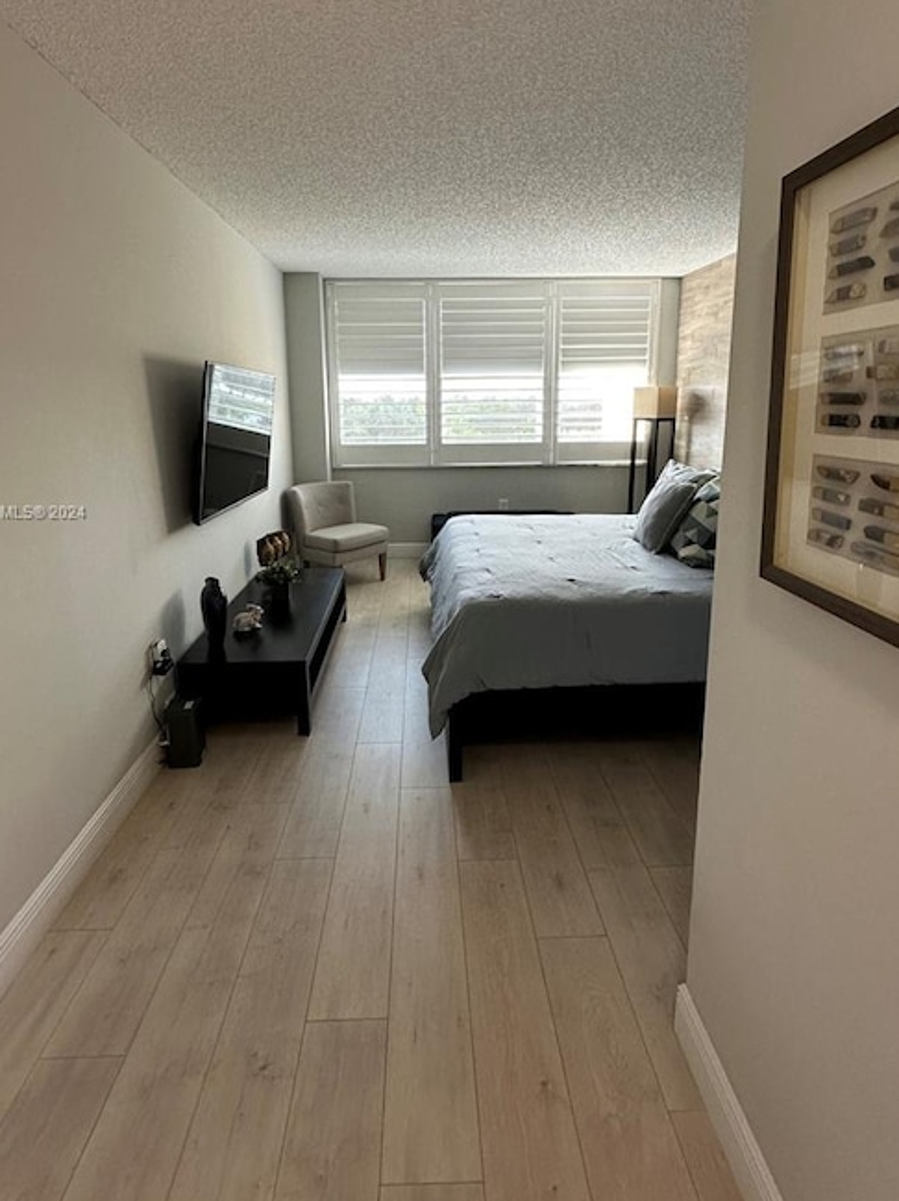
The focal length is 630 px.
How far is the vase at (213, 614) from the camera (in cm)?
270.1
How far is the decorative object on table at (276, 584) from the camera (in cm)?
333.4
